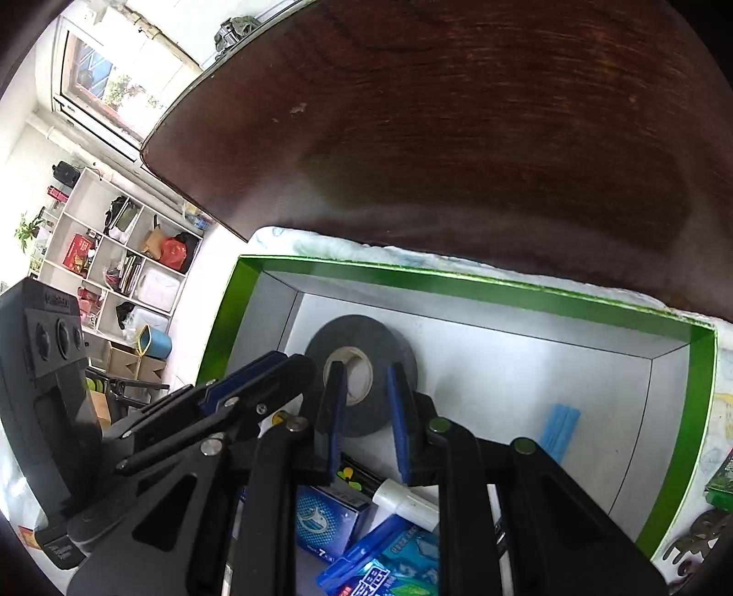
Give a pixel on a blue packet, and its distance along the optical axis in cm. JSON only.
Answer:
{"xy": [325, 518], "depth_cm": 12.3}

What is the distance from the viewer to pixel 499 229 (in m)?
0.12

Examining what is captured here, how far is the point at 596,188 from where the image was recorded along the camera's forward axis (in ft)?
0.21

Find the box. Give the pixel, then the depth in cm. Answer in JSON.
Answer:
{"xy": [458, 280], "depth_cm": 9.7}

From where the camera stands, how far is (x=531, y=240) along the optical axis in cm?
11.1

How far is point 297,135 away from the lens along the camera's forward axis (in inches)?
3.99

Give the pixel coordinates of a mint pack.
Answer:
(403, 555)

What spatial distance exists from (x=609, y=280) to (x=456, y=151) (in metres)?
0.10

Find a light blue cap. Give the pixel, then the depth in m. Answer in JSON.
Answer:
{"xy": [559, 427], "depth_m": 0.100}

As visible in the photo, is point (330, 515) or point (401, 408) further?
point (330, 515)

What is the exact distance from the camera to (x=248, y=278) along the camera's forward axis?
176 mm

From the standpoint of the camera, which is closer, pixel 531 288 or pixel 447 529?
pixel 447 529

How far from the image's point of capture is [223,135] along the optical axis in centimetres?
11.0

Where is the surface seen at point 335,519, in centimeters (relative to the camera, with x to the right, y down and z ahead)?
(-1.9, 12.2, 12.1)

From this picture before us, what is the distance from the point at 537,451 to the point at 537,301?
5.1cm

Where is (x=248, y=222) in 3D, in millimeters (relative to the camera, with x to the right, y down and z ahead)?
(-107, -70, 227)

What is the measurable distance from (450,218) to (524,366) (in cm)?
8.3

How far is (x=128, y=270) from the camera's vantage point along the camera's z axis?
125.0cm

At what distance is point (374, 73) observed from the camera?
62mm

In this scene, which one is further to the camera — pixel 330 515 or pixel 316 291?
pixel 316 291

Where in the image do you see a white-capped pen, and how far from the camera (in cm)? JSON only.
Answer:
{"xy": [403, 500], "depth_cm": 11.6}

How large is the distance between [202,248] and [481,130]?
1.91m
